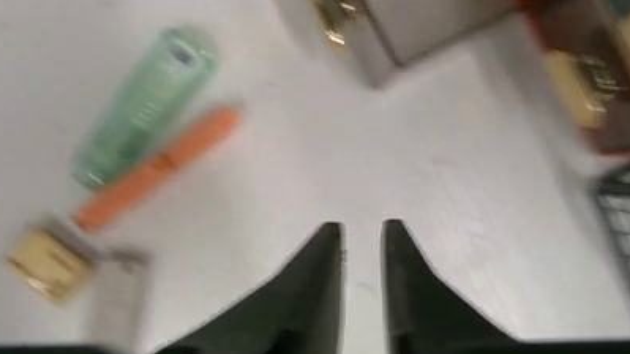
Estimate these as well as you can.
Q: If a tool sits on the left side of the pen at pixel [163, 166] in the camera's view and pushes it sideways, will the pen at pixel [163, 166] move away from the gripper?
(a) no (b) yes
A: a
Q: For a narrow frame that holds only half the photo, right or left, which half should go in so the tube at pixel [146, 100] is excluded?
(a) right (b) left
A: a
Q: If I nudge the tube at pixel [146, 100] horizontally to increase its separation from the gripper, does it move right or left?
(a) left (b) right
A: a
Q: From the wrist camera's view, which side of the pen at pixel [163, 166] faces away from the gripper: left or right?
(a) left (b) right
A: a
